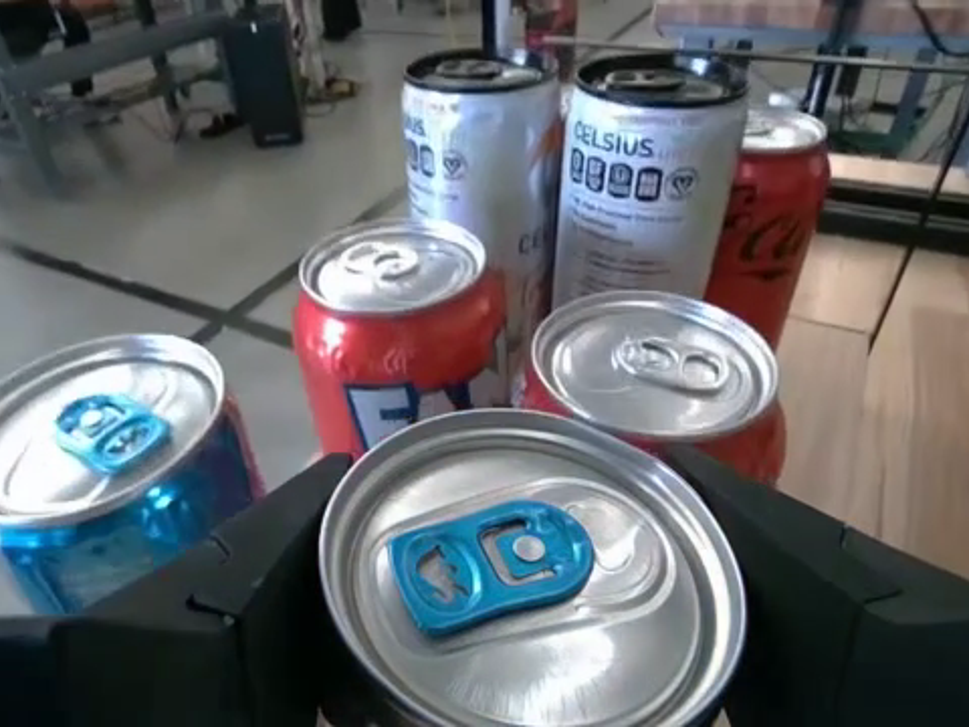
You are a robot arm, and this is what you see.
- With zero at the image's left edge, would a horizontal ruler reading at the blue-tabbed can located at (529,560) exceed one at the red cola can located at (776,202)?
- No.
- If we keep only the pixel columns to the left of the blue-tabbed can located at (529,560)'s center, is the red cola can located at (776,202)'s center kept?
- No.
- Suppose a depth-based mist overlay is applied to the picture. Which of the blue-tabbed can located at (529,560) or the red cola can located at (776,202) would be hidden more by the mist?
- The red cola can.
